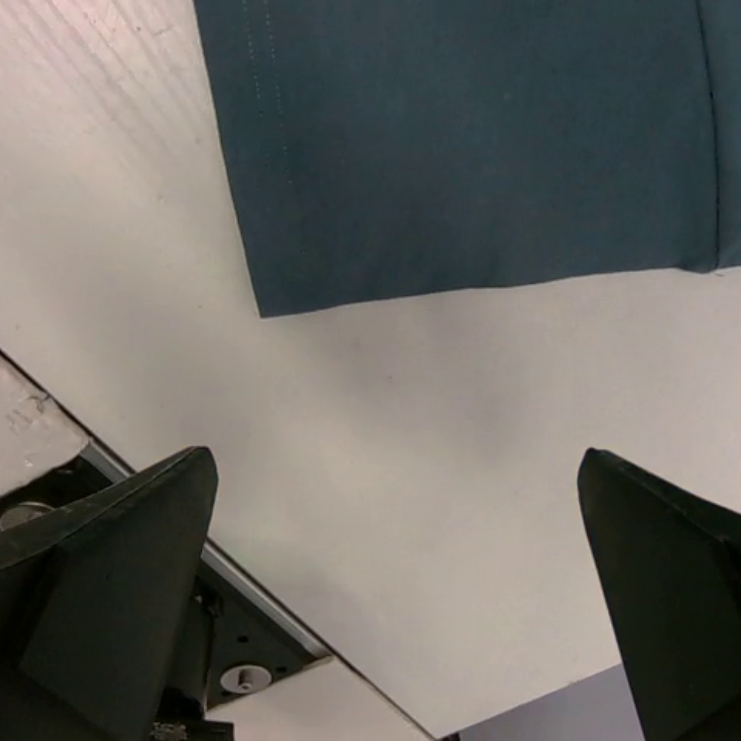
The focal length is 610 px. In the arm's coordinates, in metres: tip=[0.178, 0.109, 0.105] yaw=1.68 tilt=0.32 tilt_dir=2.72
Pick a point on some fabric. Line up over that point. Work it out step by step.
Fabric: at (419, 145)
Going straight down, the gripper lands at: (354, 278)
Offset right in the image ≈ 0.025 m
Offset up in the image ≈ 0.048 m
Image right, in the arm's axes = (cos(yaw), sin(yaw)) = (cos(1.68), sin(1.68)) = (-0.109, 0.994)
Image up, in the arm's axes = (-sin(yaw), cos(yaw)) = (-0.994, -0.109)
Move = offset right × image right + offset up × image up = 0.025 × (-0.109, 0.994) + 0.048 × (-0.994, -0.109) = (-0.050, 0.020) m
Goal = tip + move = (0.178, 0.109) + (-0.050, 0.020) = (0.128, 0.129) m
Length of the move = √((-0.050)² + 0.020²) = 0.054 m
Already lined up (within 0.02 m)? 0.054 ≥ 0.02, so no
